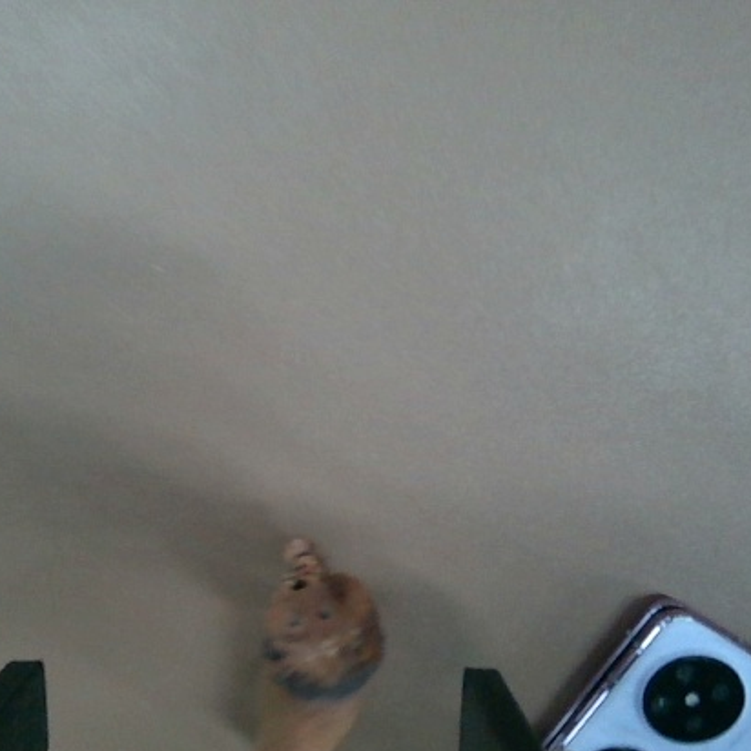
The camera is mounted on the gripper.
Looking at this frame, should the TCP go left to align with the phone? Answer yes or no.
No
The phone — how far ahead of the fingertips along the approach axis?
Around 6.1 cm
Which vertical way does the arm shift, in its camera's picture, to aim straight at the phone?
Down
